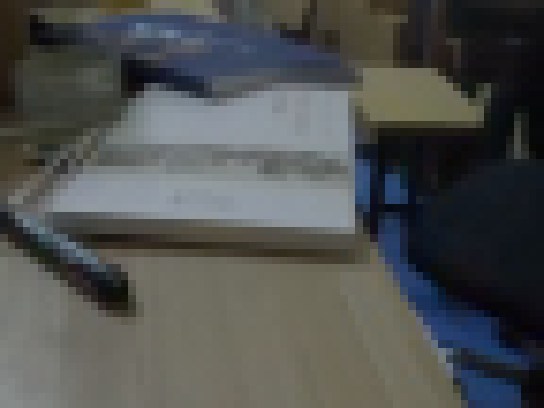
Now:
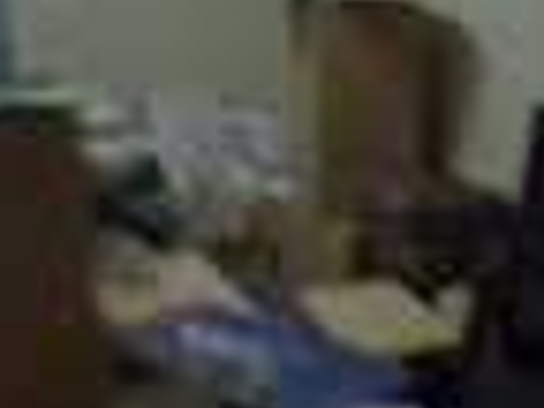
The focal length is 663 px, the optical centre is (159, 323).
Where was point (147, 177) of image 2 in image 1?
out of view
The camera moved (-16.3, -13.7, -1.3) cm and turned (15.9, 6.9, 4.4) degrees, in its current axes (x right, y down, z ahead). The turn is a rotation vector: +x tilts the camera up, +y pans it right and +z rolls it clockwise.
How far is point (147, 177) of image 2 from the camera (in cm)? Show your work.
Same point in image 1: out of view, so can't triangulate
Estimated depth ≈ 130.0 cm
